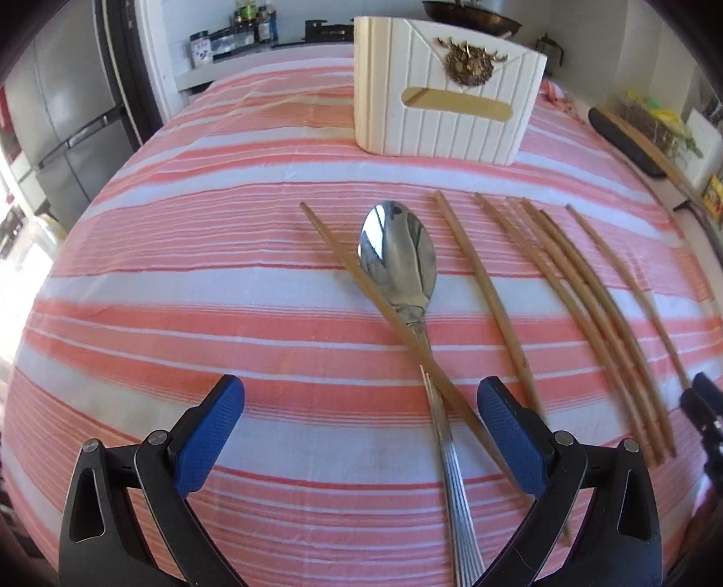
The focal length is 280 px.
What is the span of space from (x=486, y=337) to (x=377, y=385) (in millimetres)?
60

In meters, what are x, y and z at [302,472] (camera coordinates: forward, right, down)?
(0.096, -0.023, 0.071)

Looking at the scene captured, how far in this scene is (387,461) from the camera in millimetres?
100

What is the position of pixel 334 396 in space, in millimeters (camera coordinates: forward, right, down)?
(115, -10, 42)

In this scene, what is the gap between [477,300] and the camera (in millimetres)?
142

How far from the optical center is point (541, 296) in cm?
14.3

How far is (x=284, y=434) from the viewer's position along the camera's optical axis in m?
0.105

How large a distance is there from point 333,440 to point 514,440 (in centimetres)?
7.0

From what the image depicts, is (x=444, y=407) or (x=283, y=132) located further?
(x=283, y=132)

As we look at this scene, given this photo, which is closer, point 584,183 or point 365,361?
point 365,361

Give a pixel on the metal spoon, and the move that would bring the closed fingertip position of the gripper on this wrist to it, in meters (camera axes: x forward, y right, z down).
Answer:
(400, 262), offset (0.005, 0.021, -0.053)

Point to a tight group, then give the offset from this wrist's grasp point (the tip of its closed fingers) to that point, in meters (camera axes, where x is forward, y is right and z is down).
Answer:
(583, 298), offset (0.010, 0.149, -0.035)

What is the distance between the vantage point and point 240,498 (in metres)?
0.087

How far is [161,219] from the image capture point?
0.180 metres

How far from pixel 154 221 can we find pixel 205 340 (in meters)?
0.134

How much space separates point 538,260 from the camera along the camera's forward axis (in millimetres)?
156

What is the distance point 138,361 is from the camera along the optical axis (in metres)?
0.118

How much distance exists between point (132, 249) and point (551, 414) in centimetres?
29.6

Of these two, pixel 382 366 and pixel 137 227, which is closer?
pixel 382 366

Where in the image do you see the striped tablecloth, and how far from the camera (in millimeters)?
[181,316], 134 millimeters
